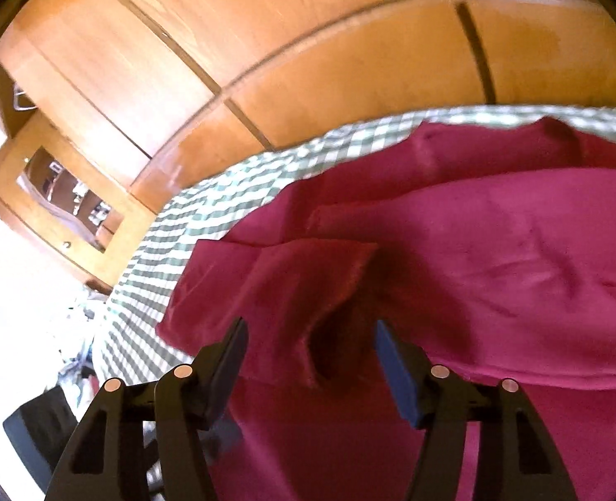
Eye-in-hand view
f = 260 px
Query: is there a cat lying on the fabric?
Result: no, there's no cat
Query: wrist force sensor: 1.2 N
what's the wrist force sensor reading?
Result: the wrist force sensor reads 1.2 N.
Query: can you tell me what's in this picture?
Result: a dark red cloth is spread out with one corner folded over on a green and white checkered surface, with wooden panels behind it and black gripper fingers in front.
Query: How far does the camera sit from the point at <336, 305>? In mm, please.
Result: 148 mm.
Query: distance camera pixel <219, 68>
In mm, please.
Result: 314 mm.
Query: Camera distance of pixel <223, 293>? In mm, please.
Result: 223 mm.
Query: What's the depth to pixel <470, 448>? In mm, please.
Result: 75 mm.
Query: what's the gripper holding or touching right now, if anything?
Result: nothing it's clearly holding
